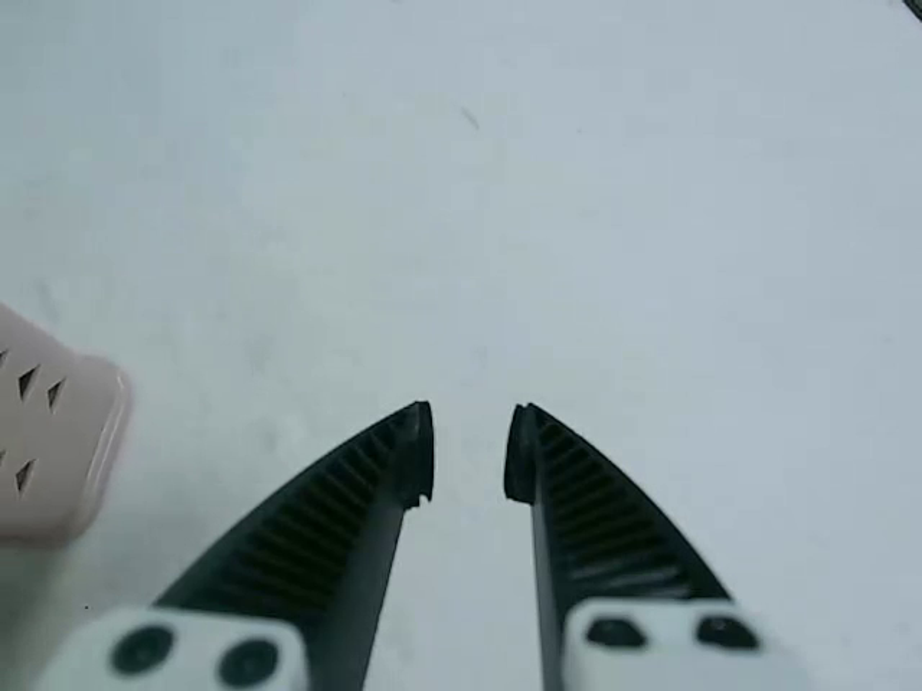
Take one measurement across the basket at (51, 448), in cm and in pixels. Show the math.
Actual size ≈ 7.1 cm
Opposite edges: (66, 347), (66, 540)
Size in the image = 540 - 347 = 193 px
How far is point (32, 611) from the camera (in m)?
0.233
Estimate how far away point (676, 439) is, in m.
0.277
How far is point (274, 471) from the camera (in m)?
0.258
